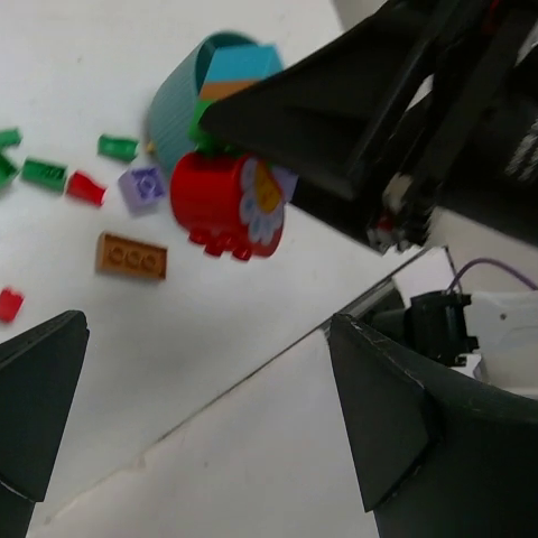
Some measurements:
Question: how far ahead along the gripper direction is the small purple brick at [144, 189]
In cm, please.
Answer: 22.6

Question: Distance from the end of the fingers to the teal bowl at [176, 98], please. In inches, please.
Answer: 11.0

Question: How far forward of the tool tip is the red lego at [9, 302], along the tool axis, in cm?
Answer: 9.8

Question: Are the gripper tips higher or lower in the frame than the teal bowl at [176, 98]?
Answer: lower

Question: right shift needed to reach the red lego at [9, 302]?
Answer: no

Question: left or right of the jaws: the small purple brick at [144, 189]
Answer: left

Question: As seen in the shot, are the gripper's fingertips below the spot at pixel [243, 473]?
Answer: no

